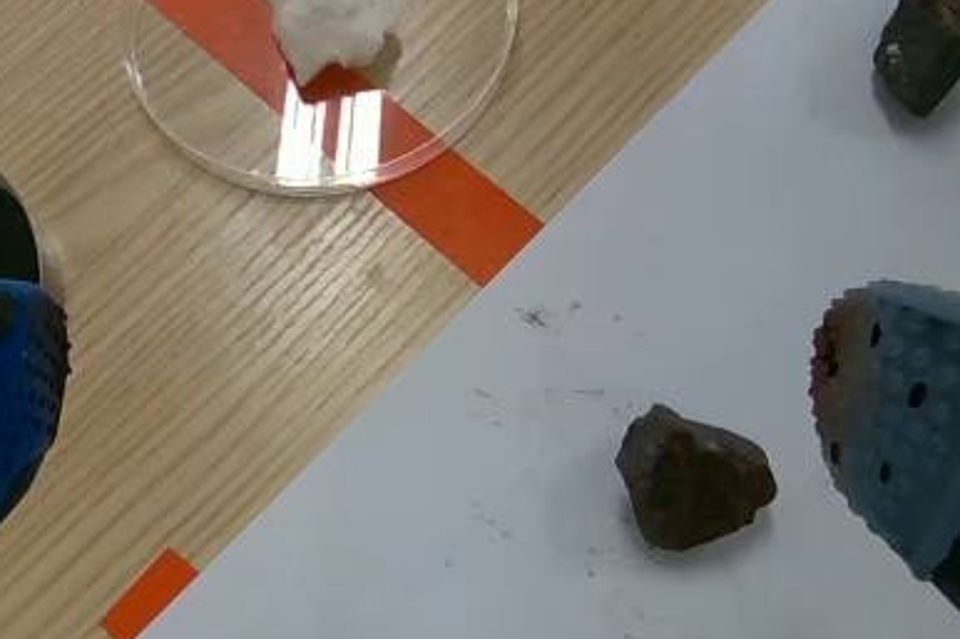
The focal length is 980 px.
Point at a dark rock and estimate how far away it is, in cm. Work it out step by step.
Location: (697, 481)
Opposite edges: (631, 491), (757, 446)
Size in the image = sqrt((757 - 631)^2 + (491 - 446)^2) = 134 px
Real size ≈ 2.3 cm
Depth = focal length * real size / size in the image = 980 * 2.3 / 134 = 16.8 cm
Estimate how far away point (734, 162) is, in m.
0.209
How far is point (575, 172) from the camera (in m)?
0.211
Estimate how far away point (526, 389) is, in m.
0.195
